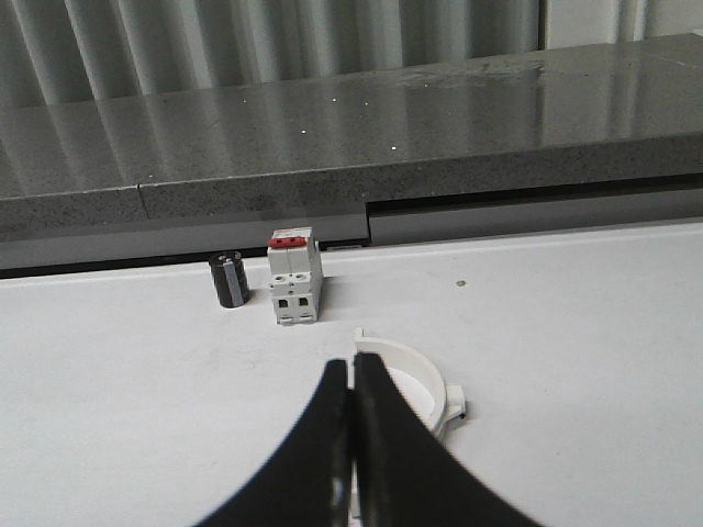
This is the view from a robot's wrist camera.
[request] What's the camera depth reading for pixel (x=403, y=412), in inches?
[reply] 3.5 inches from the camera.
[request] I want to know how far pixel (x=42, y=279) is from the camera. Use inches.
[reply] Close to 23.9 inches.
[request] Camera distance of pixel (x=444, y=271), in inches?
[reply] Its depth is about 20.6 inches.
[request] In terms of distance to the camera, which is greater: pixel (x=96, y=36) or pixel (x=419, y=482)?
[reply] Pixel (x=96, y=36) is the more distant one.
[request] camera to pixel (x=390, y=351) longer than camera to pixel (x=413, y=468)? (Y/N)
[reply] Y
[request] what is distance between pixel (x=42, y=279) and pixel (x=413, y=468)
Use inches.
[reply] Just about 25.2 inches.
